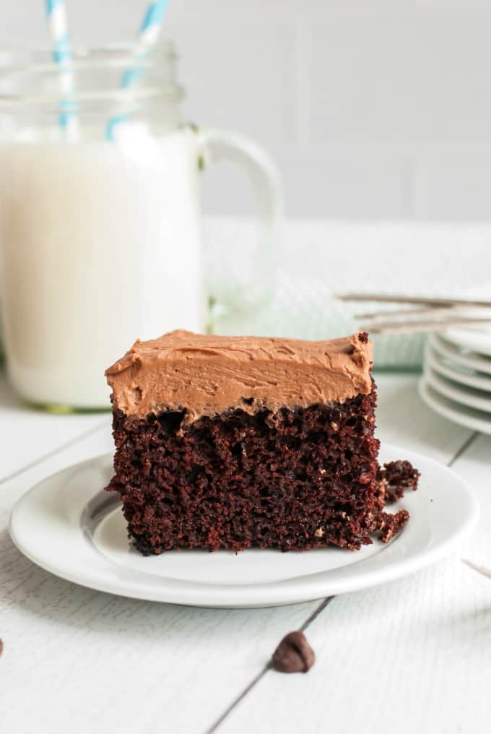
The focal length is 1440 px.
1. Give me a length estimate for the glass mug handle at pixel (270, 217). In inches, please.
Roughly 3.1 in at its longest.
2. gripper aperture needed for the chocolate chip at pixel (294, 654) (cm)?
It's about 1.1 cm across.
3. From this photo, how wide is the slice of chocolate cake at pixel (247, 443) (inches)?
That'd be about 3.1 in.
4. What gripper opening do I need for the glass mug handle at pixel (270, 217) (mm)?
The glass mug handle at pixel (270, 217): about 34 mm.
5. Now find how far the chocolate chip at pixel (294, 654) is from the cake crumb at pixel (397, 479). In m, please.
Close to 0.098 m.
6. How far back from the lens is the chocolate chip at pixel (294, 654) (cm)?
The depth is 38.4 cm.
